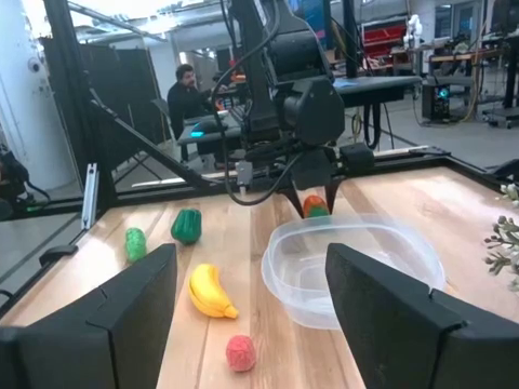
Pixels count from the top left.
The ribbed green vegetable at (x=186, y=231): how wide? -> 4 cm
